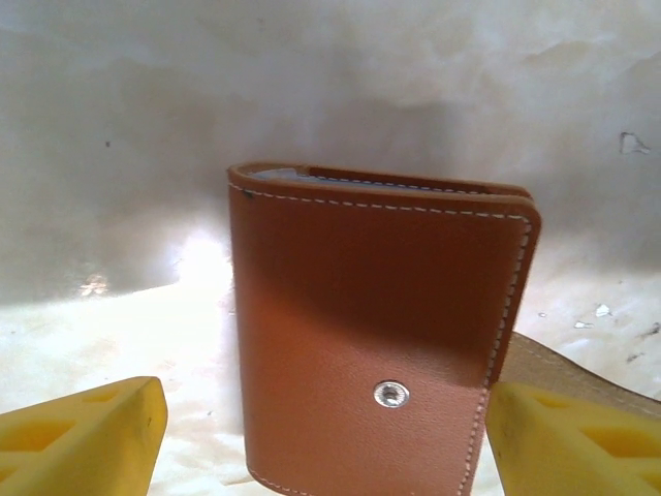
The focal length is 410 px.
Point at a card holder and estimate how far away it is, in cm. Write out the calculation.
Pixel: (372, 311)
Edge pixels: (238, 329), (512, 329)
Apparent span = 512 - 238 = 274 px
True span: about 6.9 cm
Depth = focal length * true span / apparent span = 410 * 6.9 / 274 = 10.3 cm
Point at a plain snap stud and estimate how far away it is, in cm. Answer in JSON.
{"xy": [391, 392], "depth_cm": 10.5}
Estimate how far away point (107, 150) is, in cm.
10.0
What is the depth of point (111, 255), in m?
0.11
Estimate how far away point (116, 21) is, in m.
0.09
